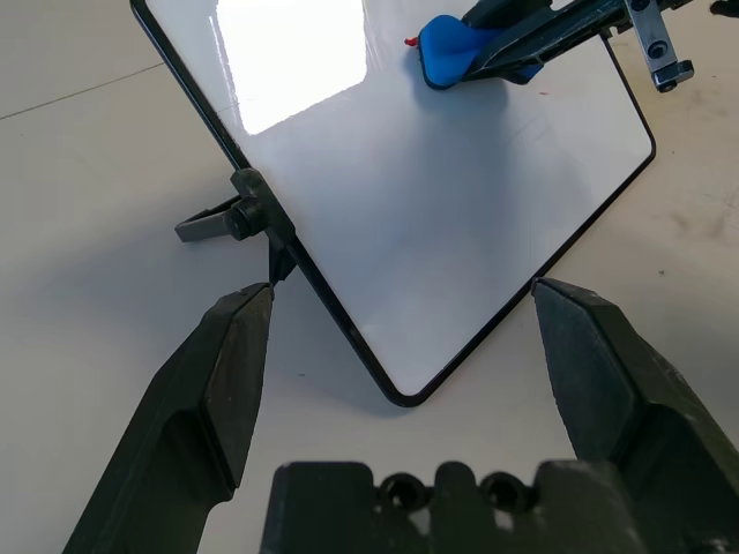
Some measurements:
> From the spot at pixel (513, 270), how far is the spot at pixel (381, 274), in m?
The distance is about 0.045 m.
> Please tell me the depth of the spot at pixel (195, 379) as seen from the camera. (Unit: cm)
Maybe 6.2 cm.
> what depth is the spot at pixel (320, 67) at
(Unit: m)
0.106 m or so.
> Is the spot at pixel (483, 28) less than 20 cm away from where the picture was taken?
Yes
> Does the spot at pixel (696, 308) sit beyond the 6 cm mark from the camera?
Yes
